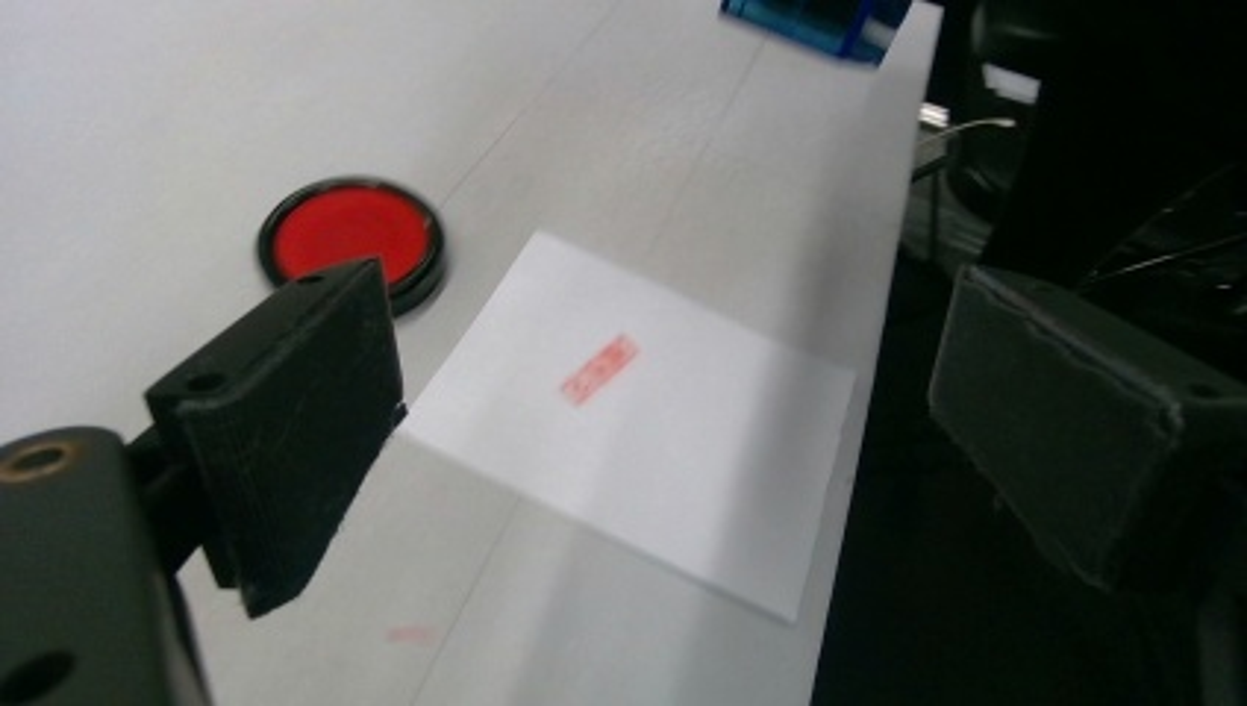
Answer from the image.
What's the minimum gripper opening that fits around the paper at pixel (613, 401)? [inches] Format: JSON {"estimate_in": 6}
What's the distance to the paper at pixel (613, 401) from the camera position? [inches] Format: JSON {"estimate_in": 9}
